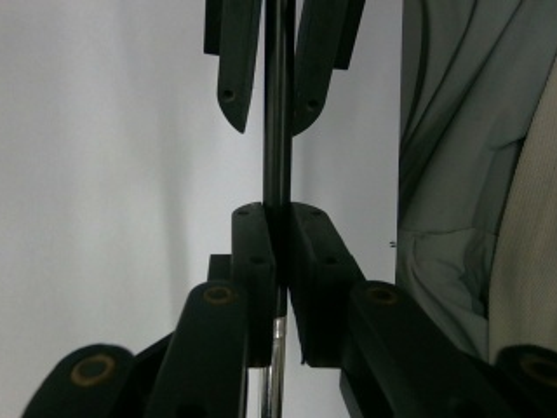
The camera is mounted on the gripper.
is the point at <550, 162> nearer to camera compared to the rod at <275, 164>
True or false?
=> false
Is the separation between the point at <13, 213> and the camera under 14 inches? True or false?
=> true
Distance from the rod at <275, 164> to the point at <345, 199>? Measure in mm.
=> 94 millimeters
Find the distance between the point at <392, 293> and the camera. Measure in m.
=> Its depth is about 0.068 meters.
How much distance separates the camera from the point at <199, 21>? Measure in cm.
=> It's 16.1 centimeters away.
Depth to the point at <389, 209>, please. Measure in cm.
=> I'd estimate 18.3 centimeters.
